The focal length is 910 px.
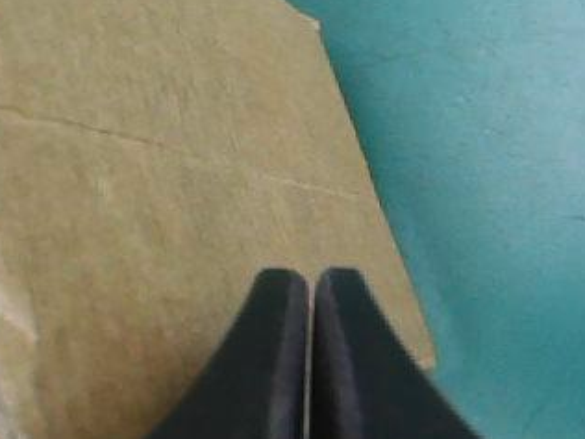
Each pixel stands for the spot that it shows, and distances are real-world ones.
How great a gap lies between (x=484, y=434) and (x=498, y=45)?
0.11 m

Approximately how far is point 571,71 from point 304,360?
0.19m

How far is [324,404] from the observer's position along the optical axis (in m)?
0.10

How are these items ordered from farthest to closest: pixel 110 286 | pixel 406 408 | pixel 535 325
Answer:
1. pixel 535 325
2. pixel 110 286
3. pixel 406 408

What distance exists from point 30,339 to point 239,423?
2.8cm

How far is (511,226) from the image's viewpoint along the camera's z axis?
0.27 m

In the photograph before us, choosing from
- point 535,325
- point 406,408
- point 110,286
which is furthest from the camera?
point 535,325

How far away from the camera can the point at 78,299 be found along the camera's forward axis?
0.11m

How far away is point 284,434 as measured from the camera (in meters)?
0.09

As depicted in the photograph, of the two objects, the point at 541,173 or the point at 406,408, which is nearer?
the point at 406,408

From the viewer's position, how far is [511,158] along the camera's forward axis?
27.3cm

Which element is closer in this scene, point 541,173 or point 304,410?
point 304,410

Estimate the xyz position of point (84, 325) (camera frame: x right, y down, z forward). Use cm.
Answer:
(-2.4, 1.2, 10.9)

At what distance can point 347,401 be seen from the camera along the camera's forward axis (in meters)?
0.09

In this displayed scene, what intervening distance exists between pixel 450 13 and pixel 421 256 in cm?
7.6

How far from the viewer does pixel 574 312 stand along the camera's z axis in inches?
10.48

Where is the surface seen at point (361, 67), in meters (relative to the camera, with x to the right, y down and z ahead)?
(0.022, -0.049, 0.290)

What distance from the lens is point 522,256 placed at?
10.68 inches

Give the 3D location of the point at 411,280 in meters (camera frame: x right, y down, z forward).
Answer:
(0.036, 0.018, 0.282)

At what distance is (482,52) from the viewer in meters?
0.28

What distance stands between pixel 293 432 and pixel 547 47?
0.686 feet

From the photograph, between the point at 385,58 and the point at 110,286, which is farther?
the point at 385,58

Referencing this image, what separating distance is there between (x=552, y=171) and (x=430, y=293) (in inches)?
2.02
